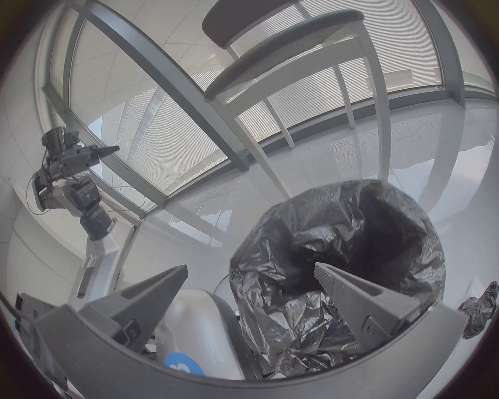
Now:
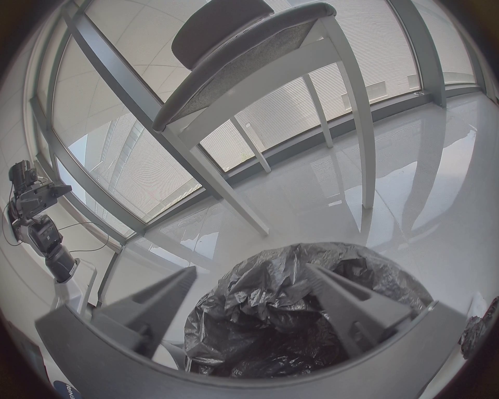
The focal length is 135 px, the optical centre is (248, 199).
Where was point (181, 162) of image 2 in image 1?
[209, 135]
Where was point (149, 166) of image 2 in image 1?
[174, 140]
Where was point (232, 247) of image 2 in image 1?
[257, 213]
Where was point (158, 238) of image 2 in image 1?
[179, 211]
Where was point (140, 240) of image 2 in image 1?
[161, 213]
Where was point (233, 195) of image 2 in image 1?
[268, 162]
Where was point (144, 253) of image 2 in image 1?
[163, 227]
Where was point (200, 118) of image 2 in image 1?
[248, 90]
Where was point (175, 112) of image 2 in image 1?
[227, 84]
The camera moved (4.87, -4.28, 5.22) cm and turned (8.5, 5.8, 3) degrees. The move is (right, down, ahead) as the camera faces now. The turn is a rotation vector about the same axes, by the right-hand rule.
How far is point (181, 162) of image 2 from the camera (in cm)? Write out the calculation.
Same point in image 1: (209, 135)
Lens distortion: too large to triangulate
Estimated depth: about 62.9 cm
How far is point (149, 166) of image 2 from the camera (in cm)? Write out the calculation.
Same point in image 1: (174, 140)
Lens distortion: too large to triangulate
Estimated depth: about 82.8 cm
